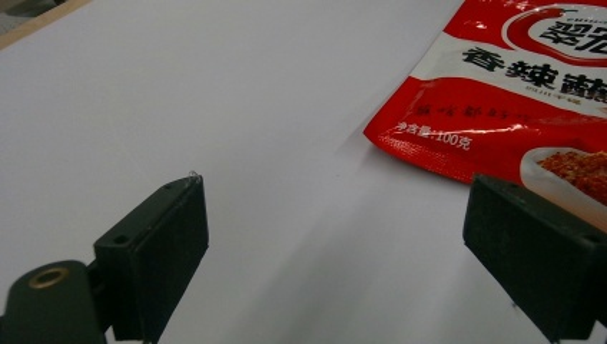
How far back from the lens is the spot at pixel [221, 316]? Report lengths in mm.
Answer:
137
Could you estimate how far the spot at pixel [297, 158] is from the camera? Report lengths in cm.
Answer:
17.9
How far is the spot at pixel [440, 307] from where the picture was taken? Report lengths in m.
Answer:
0.128
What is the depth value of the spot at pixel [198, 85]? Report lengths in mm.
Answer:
225
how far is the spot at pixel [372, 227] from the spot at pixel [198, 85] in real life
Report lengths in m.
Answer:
0.161
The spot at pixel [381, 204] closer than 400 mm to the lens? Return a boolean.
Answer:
true
